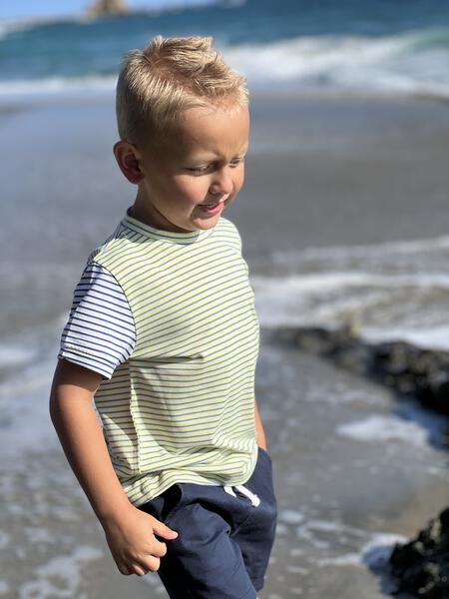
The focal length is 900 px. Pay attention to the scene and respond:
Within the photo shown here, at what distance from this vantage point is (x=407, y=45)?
67.5 feet

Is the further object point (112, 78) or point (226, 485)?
point (112, 78)

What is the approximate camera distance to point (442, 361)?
398 centimetres

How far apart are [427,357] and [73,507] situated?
5.83 ft

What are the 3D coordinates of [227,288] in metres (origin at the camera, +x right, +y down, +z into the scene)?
(0.01, -0.02, 1.77)

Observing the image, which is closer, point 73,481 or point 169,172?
point 169,172

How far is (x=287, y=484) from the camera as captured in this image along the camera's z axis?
3168mm

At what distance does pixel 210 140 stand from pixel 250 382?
0.53 metres

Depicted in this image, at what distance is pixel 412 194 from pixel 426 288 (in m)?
2.73

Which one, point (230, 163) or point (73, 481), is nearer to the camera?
point (230, 163)

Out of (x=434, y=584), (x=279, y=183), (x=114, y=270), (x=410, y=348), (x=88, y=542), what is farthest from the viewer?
(x=279, y=183)

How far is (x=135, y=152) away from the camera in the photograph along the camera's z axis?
1.64 m

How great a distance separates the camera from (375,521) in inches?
113

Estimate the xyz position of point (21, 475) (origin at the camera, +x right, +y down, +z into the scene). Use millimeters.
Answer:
(-740, 641, 3279)

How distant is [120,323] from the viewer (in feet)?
5.30

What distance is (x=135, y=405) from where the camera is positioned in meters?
1.72

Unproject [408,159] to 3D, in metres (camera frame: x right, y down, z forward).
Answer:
(1.87, -1.42, 9.12)

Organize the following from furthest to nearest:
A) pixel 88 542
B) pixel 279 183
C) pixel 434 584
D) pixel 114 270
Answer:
pixel 279 183 > pixel 88 542 > pixel 434 584 > pixel 114 270

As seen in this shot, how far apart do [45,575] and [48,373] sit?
1614 mm

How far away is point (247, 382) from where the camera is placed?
1.84m

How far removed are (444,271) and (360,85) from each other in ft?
36.2

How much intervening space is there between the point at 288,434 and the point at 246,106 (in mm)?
2121

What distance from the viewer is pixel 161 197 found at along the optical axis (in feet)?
5.48
